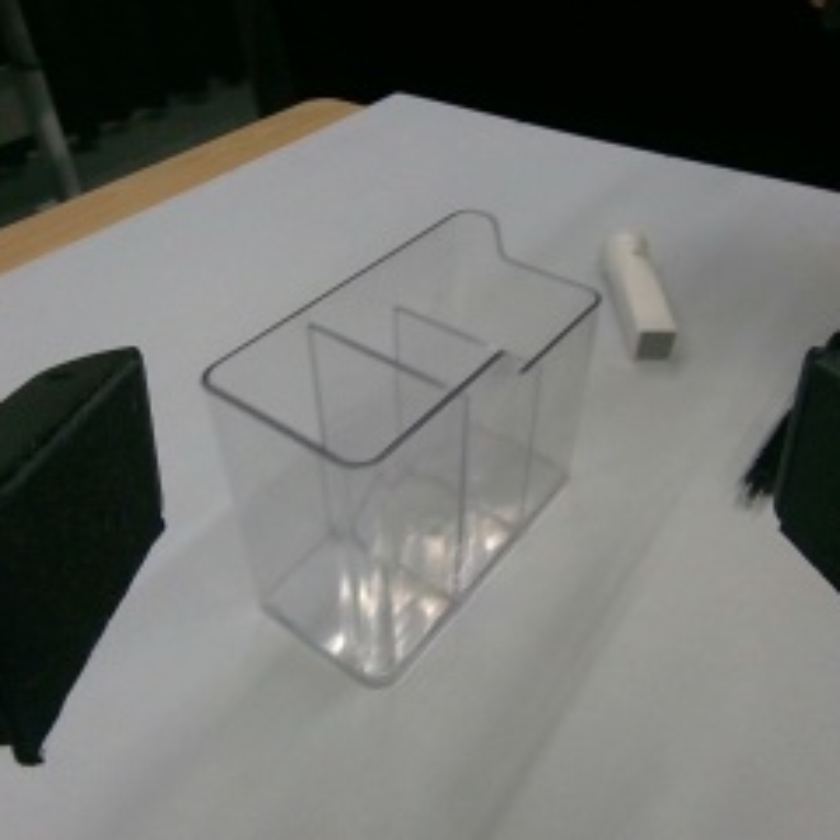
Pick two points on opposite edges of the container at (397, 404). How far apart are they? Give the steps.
Real size ≈ 14.5 cm
Edge pixels: (256, 579), (523, 264)
Size in pixels = √((523 − 256)² + (579 − 264)²) = 413 px
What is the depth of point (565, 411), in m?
0.271
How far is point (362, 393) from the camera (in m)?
0.239
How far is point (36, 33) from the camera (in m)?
2.147
